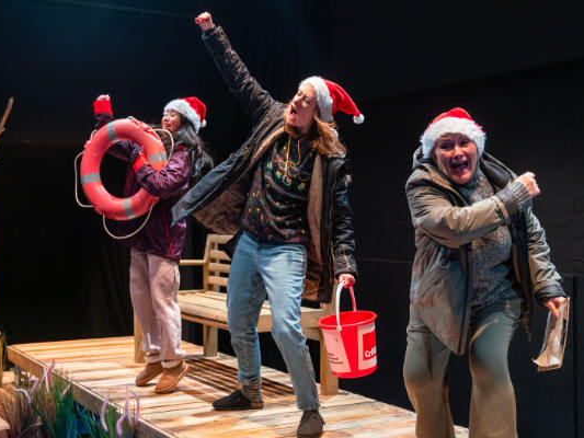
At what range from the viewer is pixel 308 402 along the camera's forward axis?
117 inches

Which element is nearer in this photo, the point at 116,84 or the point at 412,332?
the point at 412,332

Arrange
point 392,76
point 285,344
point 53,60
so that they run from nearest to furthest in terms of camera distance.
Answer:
point 285,344 → point 392,76 → point 53,60

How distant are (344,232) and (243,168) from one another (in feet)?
1.66

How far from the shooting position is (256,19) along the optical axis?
603cm

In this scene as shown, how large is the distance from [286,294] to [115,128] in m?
1.53

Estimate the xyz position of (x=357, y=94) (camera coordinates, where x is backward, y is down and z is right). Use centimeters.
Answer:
(-496, -84, 44)

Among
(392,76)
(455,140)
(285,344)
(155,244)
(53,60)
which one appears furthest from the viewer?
(53,60)

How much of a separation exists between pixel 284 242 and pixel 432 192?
749 millimetres

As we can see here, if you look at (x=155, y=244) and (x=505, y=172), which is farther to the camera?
(x=155, y=244)

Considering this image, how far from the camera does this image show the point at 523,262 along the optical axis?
238cm

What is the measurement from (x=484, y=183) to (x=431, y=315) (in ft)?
1.59

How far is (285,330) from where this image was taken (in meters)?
2.86

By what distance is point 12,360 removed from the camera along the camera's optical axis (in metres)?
4.94

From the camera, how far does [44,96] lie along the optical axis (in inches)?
217

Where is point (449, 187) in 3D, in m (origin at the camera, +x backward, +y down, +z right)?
(-2.39, -0.10, 0.51)

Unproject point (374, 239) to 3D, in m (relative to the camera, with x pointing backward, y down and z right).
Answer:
(-5.02, 0.14, 0.56)

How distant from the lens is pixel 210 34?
123 inches

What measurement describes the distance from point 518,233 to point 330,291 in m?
0.98

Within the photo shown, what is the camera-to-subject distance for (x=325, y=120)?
9.97 feet

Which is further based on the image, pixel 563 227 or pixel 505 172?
pixel 563 227

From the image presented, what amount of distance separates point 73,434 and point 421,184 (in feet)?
7.29

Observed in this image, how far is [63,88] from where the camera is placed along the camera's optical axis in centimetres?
556
